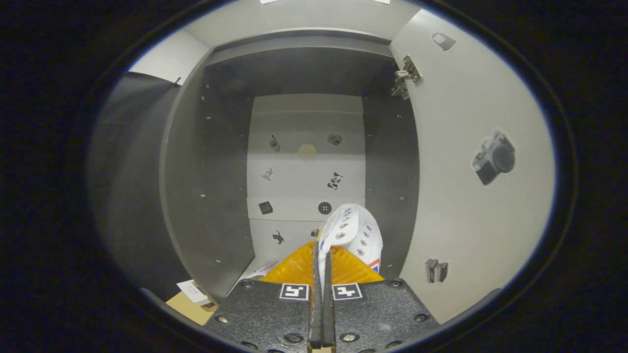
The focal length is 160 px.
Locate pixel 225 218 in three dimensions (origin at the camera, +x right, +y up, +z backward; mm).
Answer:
(-202, -100, -289)

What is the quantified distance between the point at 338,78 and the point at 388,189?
0.31m

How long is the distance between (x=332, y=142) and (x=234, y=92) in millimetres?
291

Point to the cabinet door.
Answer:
[471, 186]

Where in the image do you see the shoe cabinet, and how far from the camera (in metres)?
(225, 162), 0.295 metres

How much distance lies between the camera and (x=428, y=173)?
0.17m

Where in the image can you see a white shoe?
(353, 232)

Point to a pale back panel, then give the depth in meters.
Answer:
(307,171), 0.405 meters

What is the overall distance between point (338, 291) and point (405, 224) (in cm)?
20.3

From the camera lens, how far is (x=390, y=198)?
0.902 ft

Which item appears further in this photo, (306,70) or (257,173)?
(257,173)

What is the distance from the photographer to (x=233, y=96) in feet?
0.91

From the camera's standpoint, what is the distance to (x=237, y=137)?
0.34 meters

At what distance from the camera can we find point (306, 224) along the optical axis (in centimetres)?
41.1

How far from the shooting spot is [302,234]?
0.41 m

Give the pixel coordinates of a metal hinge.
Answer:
[404,75]

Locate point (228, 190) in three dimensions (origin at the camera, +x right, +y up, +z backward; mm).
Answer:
(-200, -32, -309)

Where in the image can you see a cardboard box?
[192,301]

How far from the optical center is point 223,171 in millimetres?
289

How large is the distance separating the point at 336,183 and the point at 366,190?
84 mm

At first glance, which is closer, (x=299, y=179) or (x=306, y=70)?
(x=306, y=70)

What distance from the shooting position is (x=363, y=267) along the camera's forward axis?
94mm
